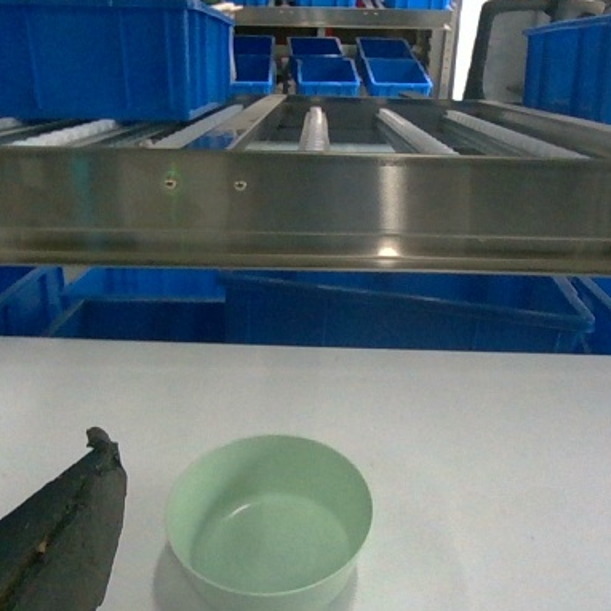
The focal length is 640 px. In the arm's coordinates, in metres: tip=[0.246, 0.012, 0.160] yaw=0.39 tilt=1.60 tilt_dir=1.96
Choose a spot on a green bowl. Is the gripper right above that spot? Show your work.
Green bowl: at (271, 522)
Where the gripper would land: below the picture
Offset right in the picture ~ -0.050 m
Offset up in the picture ~ 0.221 m
Picture right, in the arm's axes = (cos(yaw), sin(yaw)) = (cos(0.39), sin(0.39)) = (0.925, 0.380)
Picture up, in the arm's axes = (-sin(yaw), cos(yaw)) = (-0.380, 0.925)
Move = offset right * picture right + offset up * picture up = -0.050 * (0.925, 0.380) + 0.221 * (-0.380, 0.925) = (-0.130, 0.185) m
Target = tip + move = (0.246, 0.012) + (-0.130, 0.185) = (0.116, 0.197) m
Distance to move = sqrt((-0.130)**2 + 0.185**2) = 0.226 m
Lined up (within 0.02 m)? 0.226 >= 0.02, so no
